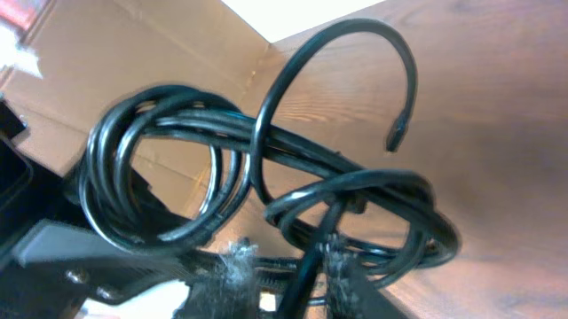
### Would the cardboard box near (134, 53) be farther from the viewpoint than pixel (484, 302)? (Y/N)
Y.

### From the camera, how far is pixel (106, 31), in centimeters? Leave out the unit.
82.5

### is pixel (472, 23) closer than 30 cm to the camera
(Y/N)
N.

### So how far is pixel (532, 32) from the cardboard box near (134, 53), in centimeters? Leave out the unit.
94.7

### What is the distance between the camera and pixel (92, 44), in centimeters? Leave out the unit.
81.3

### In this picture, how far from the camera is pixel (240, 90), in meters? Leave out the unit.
1.101

